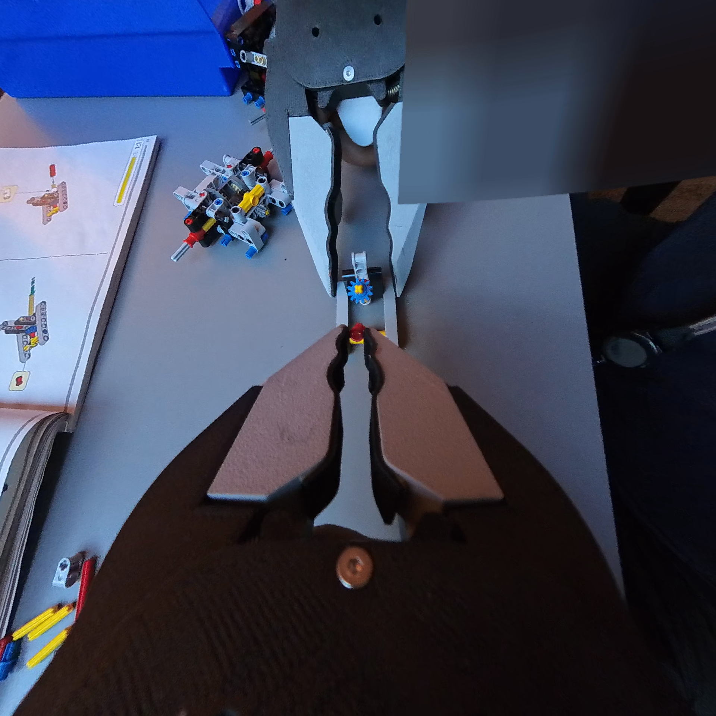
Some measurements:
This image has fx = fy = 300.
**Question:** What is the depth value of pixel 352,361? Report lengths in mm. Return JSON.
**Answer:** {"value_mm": 199}

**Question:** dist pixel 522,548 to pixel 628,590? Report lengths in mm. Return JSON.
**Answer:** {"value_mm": 304}

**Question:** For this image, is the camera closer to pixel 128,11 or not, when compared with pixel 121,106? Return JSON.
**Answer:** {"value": true}

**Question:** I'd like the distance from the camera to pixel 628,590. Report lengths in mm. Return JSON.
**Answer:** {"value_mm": 242}

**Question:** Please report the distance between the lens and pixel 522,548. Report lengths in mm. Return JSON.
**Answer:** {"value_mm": 56}

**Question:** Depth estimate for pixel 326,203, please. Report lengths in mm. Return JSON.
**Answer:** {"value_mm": 178}

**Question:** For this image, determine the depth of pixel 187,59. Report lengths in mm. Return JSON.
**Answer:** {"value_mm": 270}

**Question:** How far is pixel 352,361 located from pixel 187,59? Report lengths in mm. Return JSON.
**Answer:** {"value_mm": 317}

